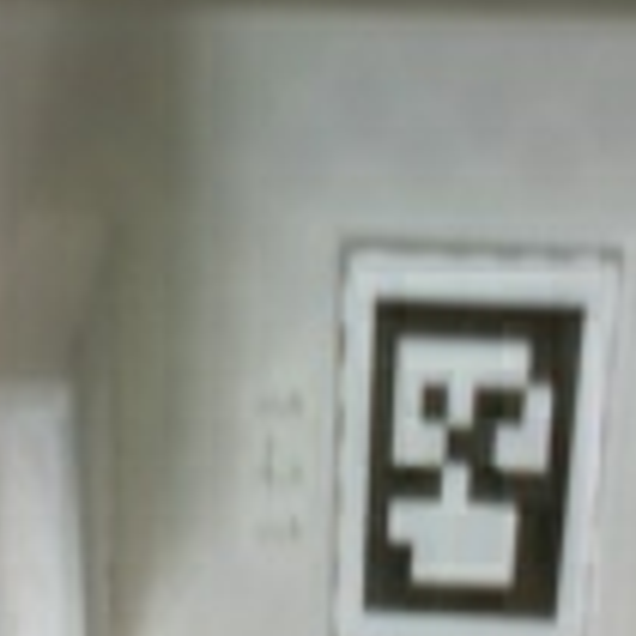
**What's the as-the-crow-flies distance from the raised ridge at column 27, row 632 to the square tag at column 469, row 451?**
roughly 43 mm

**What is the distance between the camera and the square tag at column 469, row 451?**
roughly 94 mm

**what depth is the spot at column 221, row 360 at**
roughly 92 mm

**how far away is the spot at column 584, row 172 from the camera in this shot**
roughly 88 mm

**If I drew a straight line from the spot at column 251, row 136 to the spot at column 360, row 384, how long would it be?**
roughly 17 mm

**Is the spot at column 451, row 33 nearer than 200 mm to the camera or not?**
yes

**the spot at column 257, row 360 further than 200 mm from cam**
no

